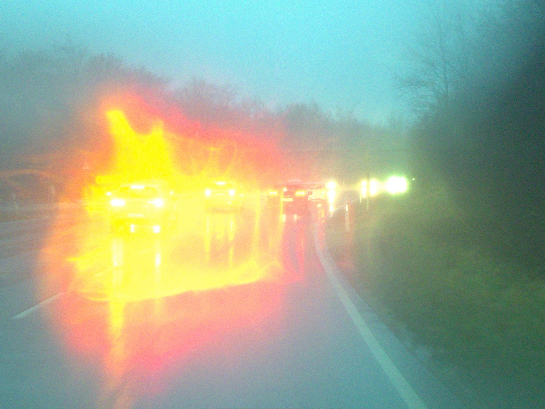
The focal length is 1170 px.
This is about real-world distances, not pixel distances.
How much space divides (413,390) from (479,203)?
2676cm

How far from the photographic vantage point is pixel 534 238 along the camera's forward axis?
84.5ft

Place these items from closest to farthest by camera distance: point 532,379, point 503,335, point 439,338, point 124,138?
1. point 532,379
2. point 439,338
3. point 503,335
4. point 124,138

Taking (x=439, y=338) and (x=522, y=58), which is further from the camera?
(x=522, y=58)

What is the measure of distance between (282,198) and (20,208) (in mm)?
13064

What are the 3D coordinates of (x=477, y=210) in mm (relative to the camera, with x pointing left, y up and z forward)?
(-6114, -186, 34863)

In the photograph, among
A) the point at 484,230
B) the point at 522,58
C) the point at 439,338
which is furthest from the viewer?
the point at 484,230

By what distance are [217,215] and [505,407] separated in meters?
50.8

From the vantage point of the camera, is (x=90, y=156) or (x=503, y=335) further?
(x=90, y=156)

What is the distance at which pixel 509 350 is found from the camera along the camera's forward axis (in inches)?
451

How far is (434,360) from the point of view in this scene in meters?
11.1

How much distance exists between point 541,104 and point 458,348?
19.4 meters

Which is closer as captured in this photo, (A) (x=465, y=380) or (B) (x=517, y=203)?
(A) (x=465, y=380)

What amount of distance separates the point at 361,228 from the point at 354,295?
18.3 m

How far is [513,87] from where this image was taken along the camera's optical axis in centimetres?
3332

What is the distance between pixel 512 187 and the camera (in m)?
32.2

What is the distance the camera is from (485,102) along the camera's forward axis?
33849 mm

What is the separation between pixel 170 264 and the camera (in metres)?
35.2

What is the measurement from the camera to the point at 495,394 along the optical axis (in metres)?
9.68

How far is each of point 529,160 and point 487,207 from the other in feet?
12.8

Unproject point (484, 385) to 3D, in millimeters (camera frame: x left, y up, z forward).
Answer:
(-1802, -1522, 9906)

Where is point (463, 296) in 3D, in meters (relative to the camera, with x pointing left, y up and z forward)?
(-2.80, -1.34, 17.15)

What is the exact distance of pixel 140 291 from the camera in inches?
1380
